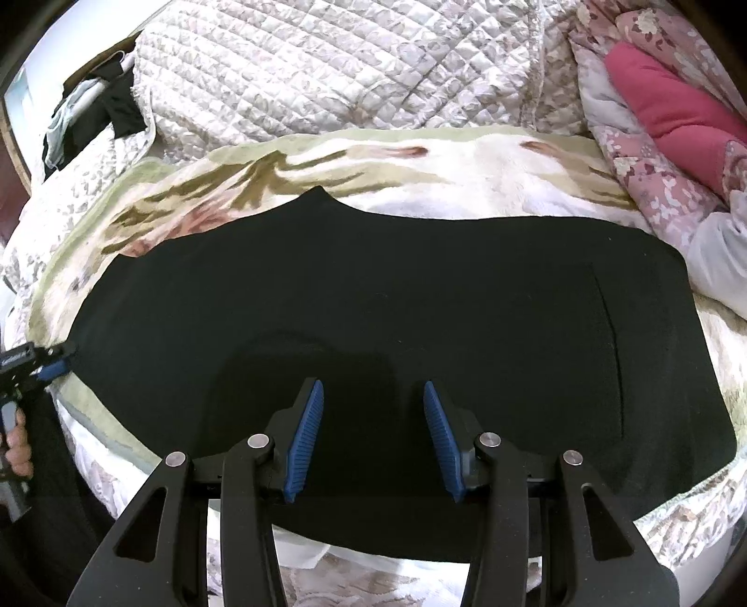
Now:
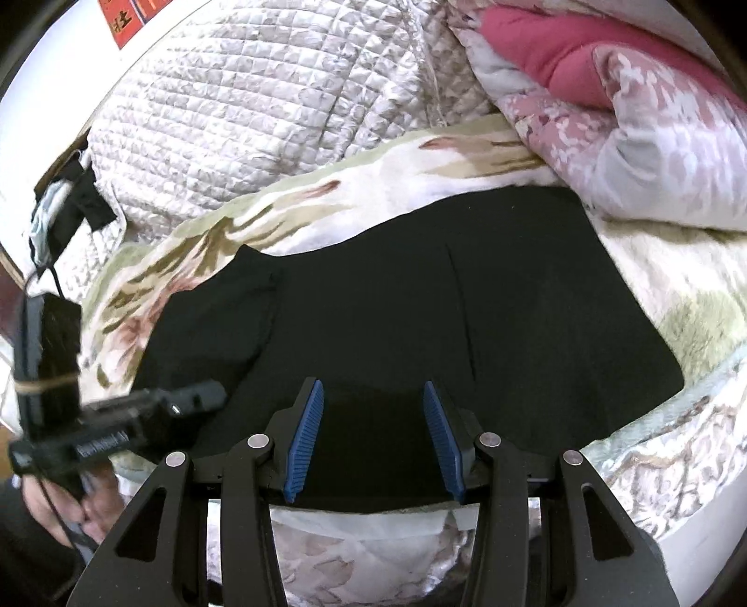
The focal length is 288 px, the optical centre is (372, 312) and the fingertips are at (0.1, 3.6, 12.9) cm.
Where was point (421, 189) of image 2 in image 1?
[535, 191]
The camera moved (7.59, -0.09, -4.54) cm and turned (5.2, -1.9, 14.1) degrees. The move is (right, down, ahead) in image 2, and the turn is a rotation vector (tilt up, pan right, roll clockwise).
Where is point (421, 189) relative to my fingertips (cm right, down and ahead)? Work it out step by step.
Same point in image 1: (535, 191)
Lens distortion: too large to triangulate
Depth by eye ≈ 25.2 cm
Right of the camera ≈ 4.7 cm
Down from the camera ≈ -11.6 cm
From the fingertips = (right, down, depth) - fingertips = (4.7, -11.6, 25.2) - (0.1, 3.6, 12.9) = (4.6, -15.2, 12.3) cm
Would closing now pinch that exact spot? no
